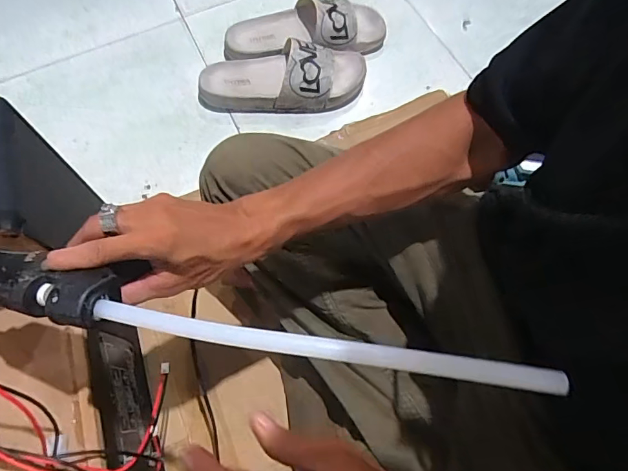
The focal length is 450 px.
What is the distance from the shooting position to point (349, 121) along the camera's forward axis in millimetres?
768

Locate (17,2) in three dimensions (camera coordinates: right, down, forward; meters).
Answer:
(-0.607, -0.478, 0.863)

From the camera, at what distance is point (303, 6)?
2.625 feet

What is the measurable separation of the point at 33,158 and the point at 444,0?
781mm

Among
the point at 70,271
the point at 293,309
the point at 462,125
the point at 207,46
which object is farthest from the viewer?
the point at 207,46

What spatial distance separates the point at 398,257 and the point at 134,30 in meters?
0.707

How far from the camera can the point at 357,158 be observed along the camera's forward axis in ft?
1.254

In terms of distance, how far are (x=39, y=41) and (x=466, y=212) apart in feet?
2.833

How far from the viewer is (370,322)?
51.5 centimetres

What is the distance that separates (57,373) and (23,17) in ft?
2.570

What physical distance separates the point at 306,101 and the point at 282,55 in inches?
3.75

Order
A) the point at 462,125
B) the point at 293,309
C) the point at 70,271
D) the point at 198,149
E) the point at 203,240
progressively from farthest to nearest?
1. the point at 198,149
2. the point at 293,309
3. the point at 462,125
4. the point at 203,240
5. the point at 70,271

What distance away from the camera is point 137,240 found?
1.020ft

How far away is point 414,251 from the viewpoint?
465mm

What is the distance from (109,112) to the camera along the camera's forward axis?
76.6 cm

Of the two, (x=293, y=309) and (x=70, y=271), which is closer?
(x=70, y=271)

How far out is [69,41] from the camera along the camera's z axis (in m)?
0.829

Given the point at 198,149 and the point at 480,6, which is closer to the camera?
the point at 198,149

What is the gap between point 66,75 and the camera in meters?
0.801

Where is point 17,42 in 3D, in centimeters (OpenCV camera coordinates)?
(-58.8, -38.2, 84.1)

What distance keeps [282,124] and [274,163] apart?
301mm

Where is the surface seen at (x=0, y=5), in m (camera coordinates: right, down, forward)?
(-0.640, -0.470, 0.858)

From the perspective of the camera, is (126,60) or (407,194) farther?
(126,60)
